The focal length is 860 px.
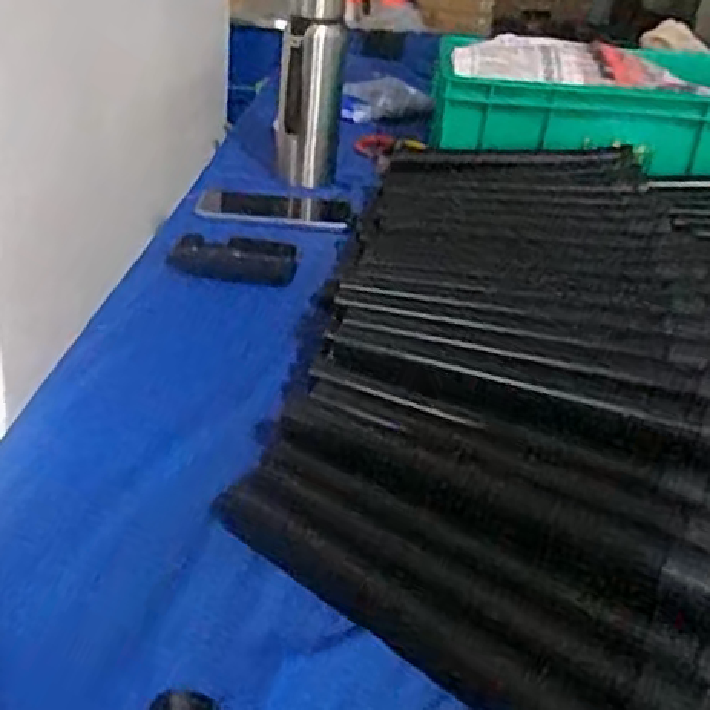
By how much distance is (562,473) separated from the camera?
0.460 metres

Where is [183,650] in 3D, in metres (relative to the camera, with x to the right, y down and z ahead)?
(-0.078, 0.133, 0.392)

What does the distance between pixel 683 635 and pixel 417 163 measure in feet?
2.019

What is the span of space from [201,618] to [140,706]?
0.054 m

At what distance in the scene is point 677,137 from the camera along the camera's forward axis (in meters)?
0.923

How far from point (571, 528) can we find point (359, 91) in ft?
3.299

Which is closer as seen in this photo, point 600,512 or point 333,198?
point 600,512

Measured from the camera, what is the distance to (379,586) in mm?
436

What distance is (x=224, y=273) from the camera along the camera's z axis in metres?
0.750

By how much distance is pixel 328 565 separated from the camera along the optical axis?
0.447 meters

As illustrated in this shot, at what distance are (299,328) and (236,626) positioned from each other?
30.7cm

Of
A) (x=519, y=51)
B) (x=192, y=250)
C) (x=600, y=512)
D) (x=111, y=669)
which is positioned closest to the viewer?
(x=111, y=669)

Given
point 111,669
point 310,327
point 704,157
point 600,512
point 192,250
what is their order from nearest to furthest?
point 111,669
point 600,512
point 310,327
point 192,250
point 704,157

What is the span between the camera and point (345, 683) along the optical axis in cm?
38.9

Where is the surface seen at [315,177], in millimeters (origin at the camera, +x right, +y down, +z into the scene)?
(-49, -210, 1001)

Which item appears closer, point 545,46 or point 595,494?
point 595,494

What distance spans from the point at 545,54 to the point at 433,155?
228 mm

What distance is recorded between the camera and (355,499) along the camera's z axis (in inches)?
18.63

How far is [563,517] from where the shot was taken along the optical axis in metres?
0.441

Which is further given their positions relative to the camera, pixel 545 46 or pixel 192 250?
pixel 545 46

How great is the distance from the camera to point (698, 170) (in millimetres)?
939

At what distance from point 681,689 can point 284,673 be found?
0.536 feet

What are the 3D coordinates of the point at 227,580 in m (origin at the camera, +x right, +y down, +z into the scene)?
(-0.065, 0.112, 0.435)
